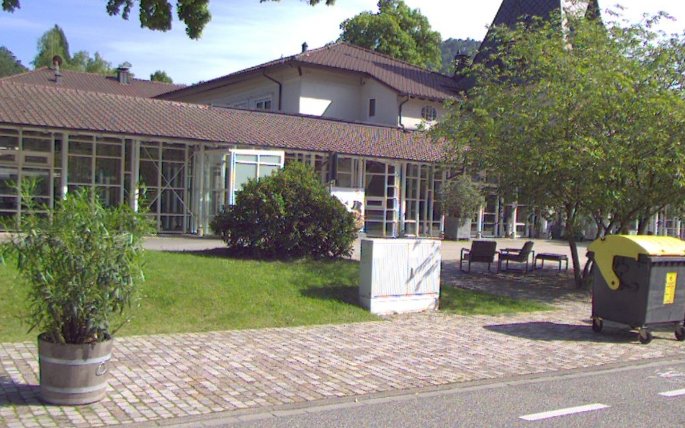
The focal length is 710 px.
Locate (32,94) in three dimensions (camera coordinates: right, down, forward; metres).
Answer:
(-10.65, -3.96, 24.08)

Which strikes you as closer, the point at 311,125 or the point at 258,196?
the point at 258,196

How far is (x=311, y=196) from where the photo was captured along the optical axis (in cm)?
1488

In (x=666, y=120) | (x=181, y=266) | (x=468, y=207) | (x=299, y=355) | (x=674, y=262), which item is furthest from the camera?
(x=468, y=207)

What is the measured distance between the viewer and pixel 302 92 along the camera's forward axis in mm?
36991

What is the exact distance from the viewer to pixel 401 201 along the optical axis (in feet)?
103

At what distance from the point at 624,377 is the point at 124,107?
2166 centimetres

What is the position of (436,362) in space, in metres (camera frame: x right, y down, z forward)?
(1.03, 1.57, 7.78)

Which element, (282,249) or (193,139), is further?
(193,139)

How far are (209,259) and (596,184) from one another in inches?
295

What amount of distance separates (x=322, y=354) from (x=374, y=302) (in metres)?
3.48

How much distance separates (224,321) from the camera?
9237mm

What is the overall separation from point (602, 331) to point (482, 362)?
10.9 feet

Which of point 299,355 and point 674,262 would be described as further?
point 674,262

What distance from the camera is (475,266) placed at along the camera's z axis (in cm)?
1786

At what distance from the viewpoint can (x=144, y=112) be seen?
993 inches

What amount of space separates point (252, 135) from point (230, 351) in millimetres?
18832

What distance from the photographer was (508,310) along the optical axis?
11590mm

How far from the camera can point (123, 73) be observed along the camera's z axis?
58.2m

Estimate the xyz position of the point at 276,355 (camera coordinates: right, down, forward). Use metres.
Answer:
(-0.72, 1.49, 7.71)

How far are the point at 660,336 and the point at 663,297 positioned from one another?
1.72 ft

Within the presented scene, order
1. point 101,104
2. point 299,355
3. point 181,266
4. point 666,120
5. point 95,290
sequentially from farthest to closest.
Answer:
point 101,104, point 666,120, point 181,266, point 299,355, point 95,290

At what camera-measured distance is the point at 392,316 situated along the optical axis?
10419 millimetres
